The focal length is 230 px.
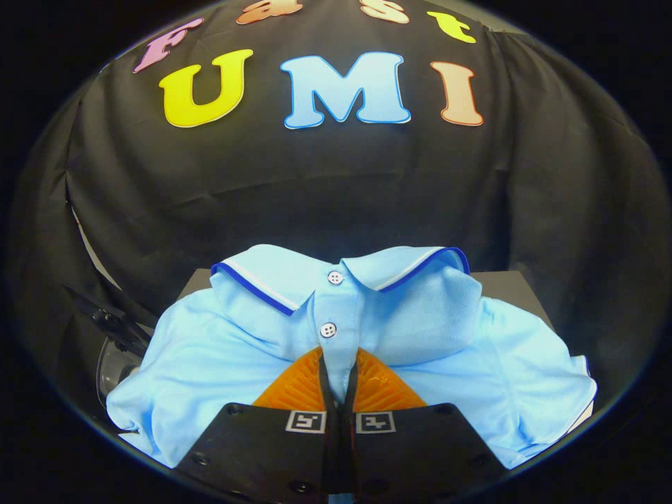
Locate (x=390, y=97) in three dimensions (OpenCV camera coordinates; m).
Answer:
(0.147, -0.503, 0.492)

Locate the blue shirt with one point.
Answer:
(339, 330)

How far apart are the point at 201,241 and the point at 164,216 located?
177mm

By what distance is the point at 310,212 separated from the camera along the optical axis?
2.284 feet

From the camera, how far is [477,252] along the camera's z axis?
77.7 cm

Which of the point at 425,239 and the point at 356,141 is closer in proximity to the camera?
the point at 356,141

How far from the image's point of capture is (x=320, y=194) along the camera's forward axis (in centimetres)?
66.4

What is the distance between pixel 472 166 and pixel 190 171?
0.90 metres

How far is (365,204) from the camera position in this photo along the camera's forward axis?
0.69 metres

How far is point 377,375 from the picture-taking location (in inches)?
3.96

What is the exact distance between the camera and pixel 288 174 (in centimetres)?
62.6

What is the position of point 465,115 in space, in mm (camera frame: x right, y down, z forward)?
(393, -496, 503)

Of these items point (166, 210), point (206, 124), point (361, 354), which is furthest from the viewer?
point (166, 210)

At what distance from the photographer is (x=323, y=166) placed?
2.023ft

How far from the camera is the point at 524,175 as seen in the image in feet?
1.74

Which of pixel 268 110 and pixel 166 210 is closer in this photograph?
pixel 268 110

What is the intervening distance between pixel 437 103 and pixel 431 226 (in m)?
0.47

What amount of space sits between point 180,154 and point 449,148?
826mm
